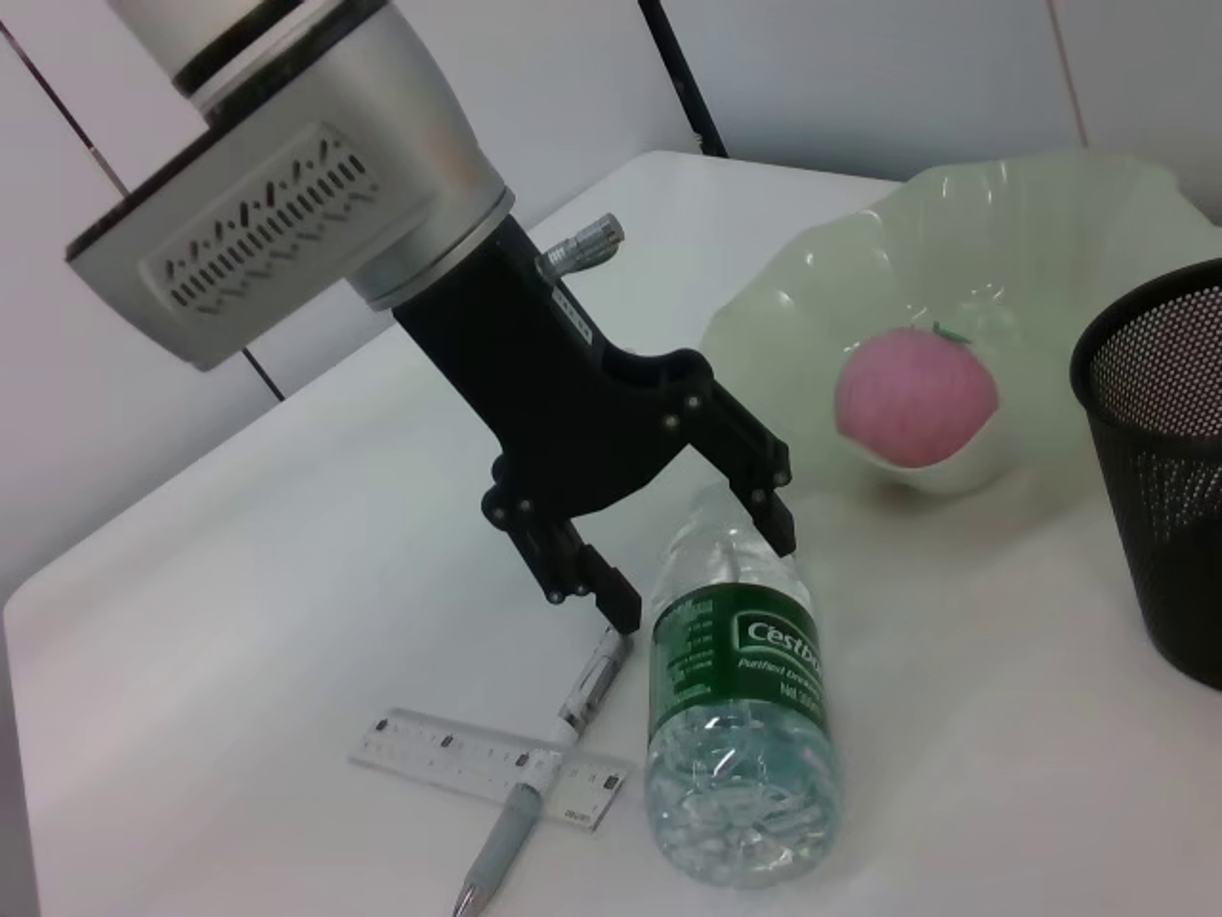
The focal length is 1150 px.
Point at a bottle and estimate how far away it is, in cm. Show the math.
Location: (745, 768)
Opposite edges: (652, 686), (821, 686)
Size in the image = 821 - 652 = 169 px
Actual size ≈ 5.4 cm
Distance = focal length × actual size / size in the image = 1150 × 5.4 / 169 = 36.7 cm
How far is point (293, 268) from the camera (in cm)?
29.7
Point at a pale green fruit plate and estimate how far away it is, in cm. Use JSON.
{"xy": [1007, 253], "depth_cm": 54.3}
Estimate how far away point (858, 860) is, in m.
0.358
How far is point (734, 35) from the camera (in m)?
0.805
